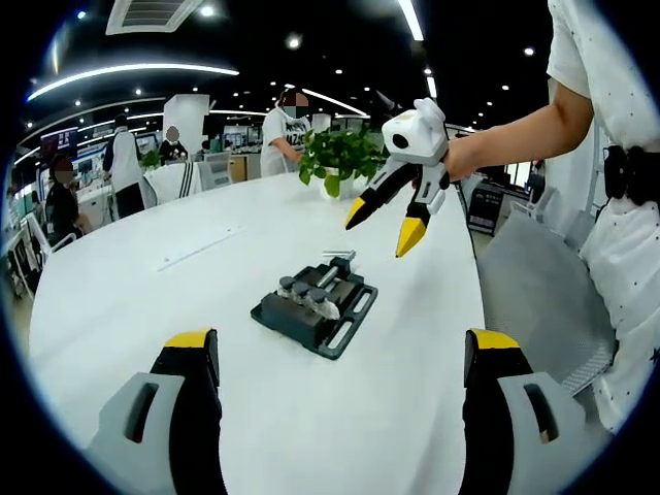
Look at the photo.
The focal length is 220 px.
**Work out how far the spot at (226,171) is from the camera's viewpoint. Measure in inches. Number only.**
119.8

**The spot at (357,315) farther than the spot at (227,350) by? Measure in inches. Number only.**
2.8

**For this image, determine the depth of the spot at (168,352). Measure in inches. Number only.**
2.4

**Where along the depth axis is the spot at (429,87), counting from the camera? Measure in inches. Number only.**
160.4

